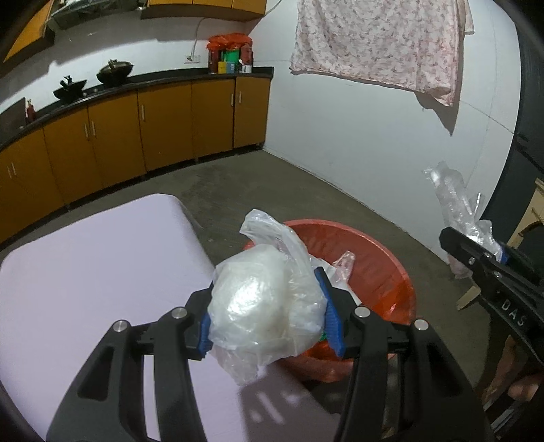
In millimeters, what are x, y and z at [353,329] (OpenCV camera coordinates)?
(32, 41, 68)

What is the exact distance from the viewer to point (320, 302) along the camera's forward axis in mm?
86

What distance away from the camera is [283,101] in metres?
1.585

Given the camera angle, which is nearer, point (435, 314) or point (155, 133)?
point (435, 314)

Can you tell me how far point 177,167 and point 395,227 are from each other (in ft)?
5.689

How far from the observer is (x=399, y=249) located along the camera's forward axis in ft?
3.448

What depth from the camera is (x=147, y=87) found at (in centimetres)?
100.5

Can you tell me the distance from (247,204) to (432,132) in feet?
3.952

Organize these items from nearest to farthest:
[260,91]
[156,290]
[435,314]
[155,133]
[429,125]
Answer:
[156,290] < [435,314] < [429,125] < [155,133] < [260,91]

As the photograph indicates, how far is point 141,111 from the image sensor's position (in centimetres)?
108.1

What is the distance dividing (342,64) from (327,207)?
1.008 m

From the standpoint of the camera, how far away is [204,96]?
52.10 inches

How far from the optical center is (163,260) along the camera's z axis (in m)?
0.271

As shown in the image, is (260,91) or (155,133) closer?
(155,133)

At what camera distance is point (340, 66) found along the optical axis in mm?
1061

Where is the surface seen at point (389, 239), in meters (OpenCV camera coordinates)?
(0.716, 0.103, 1.117)

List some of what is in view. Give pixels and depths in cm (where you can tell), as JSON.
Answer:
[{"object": "white crumpled plastic wad", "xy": [265, 306], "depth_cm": 7.8}, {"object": "lilac bench", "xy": [85, 272]}, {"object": "red basin", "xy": [374, 258], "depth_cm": 35.8}]

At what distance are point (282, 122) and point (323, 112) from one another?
460 mm
